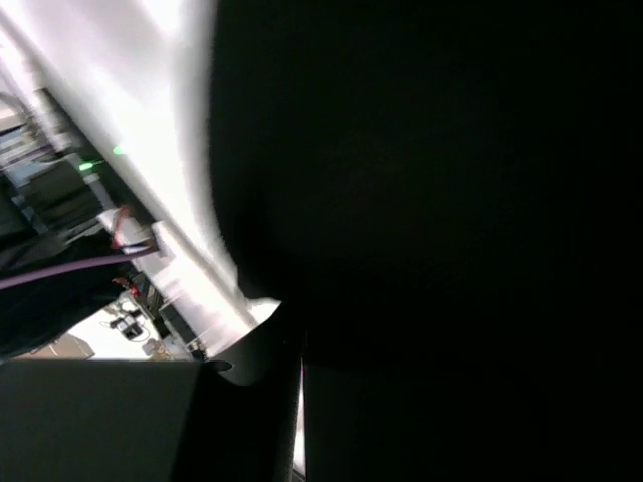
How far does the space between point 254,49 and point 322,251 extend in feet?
0.179

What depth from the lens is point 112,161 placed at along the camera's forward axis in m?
0.359

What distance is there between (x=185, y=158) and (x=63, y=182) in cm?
24.8

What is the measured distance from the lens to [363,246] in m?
0.103

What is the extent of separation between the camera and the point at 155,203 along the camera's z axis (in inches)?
12.77

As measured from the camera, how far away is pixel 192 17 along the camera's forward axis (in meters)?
0.110

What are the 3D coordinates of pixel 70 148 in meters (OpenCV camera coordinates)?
(-0.253, -0.100, 0.392)

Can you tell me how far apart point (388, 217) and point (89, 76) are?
0.754 feet

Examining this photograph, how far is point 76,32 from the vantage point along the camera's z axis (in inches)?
7.91

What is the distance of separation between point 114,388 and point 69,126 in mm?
450

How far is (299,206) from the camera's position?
11.1 centimetres

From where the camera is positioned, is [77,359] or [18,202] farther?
[18,202]

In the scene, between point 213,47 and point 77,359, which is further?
point 213,47

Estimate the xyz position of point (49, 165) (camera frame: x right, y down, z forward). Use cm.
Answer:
(-25.7, -7.8, 36.8)

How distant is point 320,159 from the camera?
0.335 feet

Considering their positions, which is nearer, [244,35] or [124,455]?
[124,455]

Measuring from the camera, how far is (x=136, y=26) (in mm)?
142

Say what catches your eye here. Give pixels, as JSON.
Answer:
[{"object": "clothing", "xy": [432, 181]}]
